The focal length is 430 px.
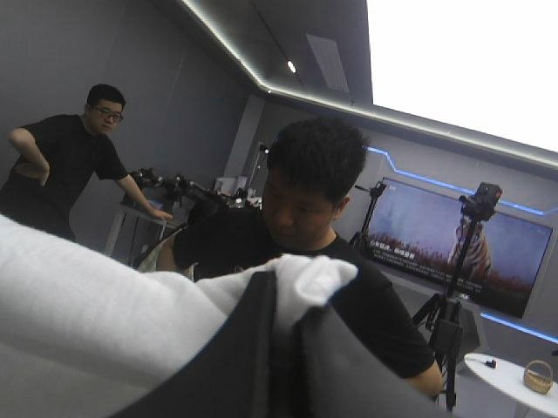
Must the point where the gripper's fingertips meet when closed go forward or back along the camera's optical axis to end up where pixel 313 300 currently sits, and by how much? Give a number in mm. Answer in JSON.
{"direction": "back", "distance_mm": 24}

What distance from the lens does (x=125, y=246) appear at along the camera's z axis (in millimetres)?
3474

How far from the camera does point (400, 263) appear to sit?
468.0 cm

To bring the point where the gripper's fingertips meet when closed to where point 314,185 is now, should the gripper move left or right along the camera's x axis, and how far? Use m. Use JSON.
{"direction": "right", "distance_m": 0.061}

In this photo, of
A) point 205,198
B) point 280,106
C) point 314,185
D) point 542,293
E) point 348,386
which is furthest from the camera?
point 280,106

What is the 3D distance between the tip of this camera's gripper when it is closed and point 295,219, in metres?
0.658

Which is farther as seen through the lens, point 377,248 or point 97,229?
point 377,248

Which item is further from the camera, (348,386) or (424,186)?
(424,186)

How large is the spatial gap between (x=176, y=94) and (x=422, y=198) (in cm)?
287.6

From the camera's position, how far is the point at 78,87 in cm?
310.5

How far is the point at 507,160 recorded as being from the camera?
4761mm

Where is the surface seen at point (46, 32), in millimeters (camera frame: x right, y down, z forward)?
(-1473, -996, 2768)

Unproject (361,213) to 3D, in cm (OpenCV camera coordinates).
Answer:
(94.0, 28.2, 486.1)

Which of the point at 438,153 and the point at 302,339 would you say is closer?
the point at 302,339

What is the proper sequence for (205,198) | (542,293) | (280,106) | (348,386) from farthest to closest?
(280,106)
(542,293)
(205,198)
(348,386)

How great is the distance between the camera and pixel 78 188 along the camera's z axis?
252.7cm

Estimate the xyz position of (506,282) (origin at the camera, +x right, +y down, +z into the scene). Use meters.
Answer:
(2.402, 0.990, 4.582)

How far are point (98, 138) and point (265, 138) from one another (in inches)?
130.67

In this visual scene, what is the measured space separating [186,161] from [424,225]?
8.872ft

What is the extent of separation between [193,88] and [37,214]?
2535 millimetres

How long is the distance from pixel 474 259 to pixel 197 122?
337.4 cm

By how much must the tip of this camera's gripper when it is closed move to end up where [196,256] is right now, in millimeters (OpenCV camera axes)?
(-193, 127, 893)

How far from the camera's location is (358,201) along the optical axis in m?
4.904

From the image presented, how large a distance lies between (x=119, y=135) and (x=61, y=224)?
1.331 metres

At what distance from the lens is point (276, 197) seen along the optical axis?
77.8cm

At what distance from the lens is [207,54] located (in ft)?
15.129

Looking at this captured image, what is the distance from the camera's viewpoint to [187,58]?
4.305m
